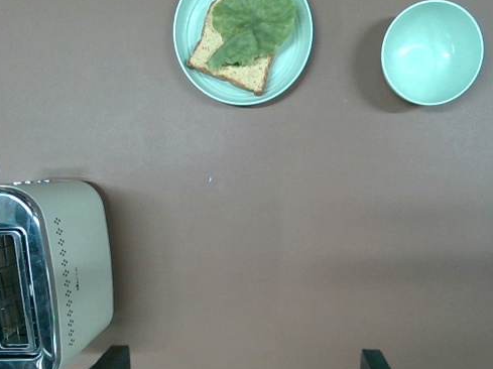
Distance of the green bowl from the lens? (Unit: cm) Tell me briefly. That's 55.2cm.
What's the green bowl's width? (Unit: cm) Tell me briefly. About 13.5cm across.
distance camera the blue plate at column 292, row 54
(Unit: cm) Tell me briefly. The blue plate at column 292, row 54 sits about 56.5cm away.
